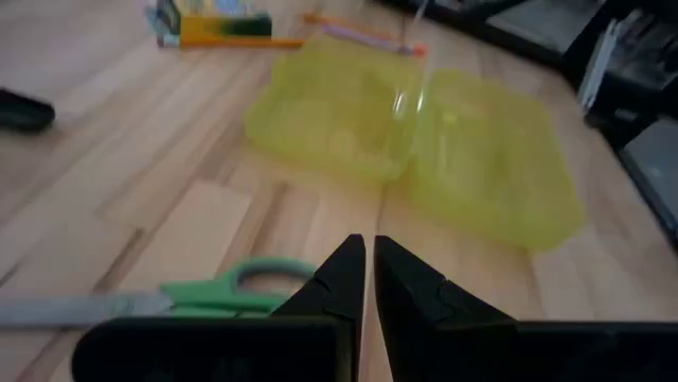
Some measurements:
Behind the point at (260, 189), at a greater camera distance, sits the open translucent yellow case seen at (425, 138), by 4.0 inches.
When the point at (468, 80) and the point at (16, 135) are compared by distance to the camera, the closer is the point at (16, 135).
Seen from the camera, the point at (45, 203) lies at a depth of 7.8 inches.
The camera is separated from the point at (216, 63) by 13.4 inches.
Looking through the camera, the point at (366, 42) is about 18.9 inches away.
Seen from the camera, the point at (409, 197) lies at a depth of 11.6 inches.
